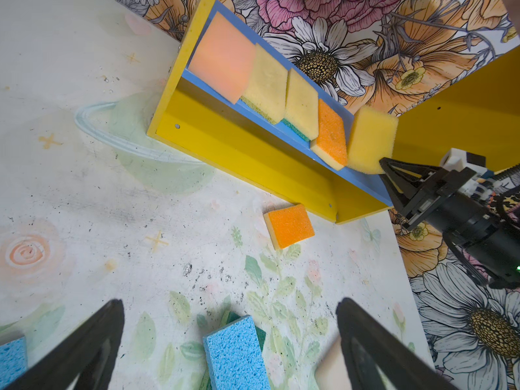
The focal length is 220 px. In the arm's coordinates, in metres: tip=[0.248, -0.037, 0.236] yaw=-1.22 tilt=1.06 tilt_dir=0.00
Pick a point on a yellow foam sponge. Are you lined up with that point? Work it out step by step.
Yellow foam sponge: pixel (374, 125)
Spot straight below the gripper: (130, 315)
Error right in the picture ≈ 0.321 m
Error up in the picture ≈ 0.279 m
Picture right, in the arm's axes = (cos(yaw), sin(yaw)) = (cos(-1.22), sin(-1.22)) = (0.344, -0.939)
Picture up, in the arm's axes = (-sin(yaw), cos(yaw)) = (0.939, 0.344)
Move = error right × picture right + error up × picture up = 0.321 × (0.344, -0.939) + 0.279 × (0.939, 0.344) = (0.372, -0.205) m
Goal = tip + move = (0.248, -0.037) + (0.372, -0.205) = (0.620, -0.242) m
Distance to move = √(0.372² + (-0.205)²) = 0.425 m
Lined up (within 0.02 m)? 0.425 ≥ 0.02, so no
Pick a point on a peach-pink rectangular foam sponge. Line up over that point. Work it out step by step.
Peach-pink rectangular foam sponge: pixel (223, 58)
Spot straight below the gripper: (130, 315)
Error right in the picture ≈ 0.023 m
Error up in the picture ≈ 0.255 m
Picture right, in the arm's axes = (cos(yaw), sin(yaw)) = (cos(-1.22), sin(-1.22)) = (0.344, -0.939)
Picture up, in the arm's axes = (-sin(yaw), cos(yaw)) = (0.939, 0.344)
Move = error right × picture right + error up × picture up = 0.023 × (0.344, -0.939) + 0.255 × (0.939, 0.344) = (0.247, 0.066) m
Goal = tip + move = (0.248, -0.037) + (0.247, 0.066) = (0.495, 0.029) m
Distance to move = √(0.247² + 0.066²) = 0.256 m
Lined up before the move (within 0.02 m)? 0.256 ≥ 0.02, so no
